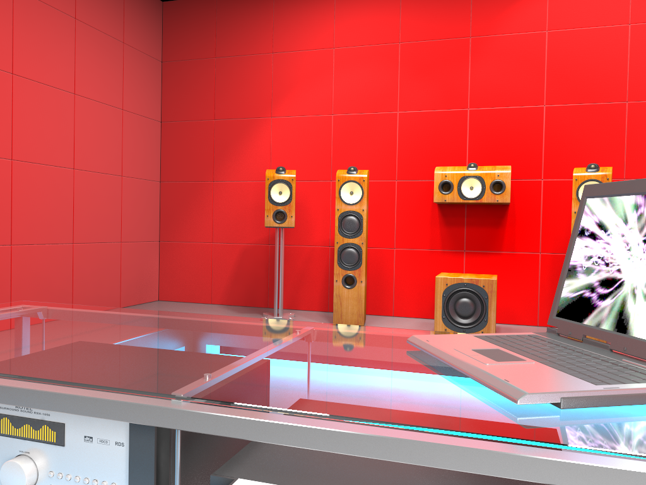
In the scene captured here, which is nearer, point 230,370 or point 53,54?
point 230,370

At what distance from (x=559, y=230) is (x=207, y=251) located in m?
2.67

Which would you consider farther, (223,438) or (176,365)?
(223,438)

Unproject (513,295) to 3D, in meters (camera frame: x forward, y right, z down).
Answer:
(3.87, 1.32, 0.37)

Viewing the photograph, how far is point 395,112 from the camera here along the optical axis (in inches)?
161

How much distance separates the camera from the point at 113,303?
4.17 meters

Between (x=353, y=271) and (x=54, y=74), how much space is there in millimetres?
2288

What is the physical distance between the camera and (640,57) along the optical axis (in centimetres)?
361

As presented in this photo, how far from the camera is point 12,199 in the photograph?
329cm

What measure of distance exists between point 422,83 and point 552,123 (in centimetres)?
93

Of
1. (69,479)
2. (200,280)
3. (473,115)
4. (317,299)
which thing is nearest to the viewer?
(69,479)

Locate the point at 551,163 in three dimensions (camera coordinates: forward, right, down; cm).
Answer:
(378, 154, -53)

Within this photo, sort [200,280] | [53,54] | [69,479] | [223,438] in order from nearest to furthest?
[69,479]
[223,438]
[53,54]
[200,280]

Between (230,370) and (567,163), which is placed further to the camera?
(567,163)

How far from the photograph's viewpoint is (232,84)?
14.7 feet

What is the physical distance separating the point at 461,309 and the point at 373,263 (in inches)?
37.4

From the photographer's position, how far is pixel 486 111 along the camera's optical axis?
12.8 ft

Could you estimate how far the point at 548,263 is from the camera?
379cm

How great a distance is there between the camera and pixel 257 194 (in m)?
4.44

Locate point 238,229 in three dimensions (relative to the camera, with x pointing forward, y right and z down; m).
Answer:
(4.49, -0.68, -0.10)

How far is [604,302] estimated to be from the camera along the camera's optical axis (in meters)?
0.88

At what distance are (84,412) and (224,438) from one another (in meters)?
0.25

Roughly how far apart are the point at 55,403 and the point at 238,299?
3829mm
